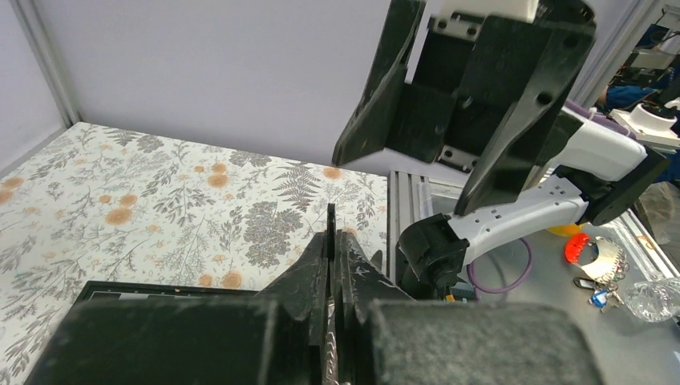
farthest of point (88, 297) and point (325, 218)	point (325, 218)
distance from camera to point (176, 262) (mm)	538
distance between point (602, 253) and point (212, 229) (mm)	746
viewer distance to point (212, 229) (mm)	597
camera-to-point (70, 46) distance (mm)	675
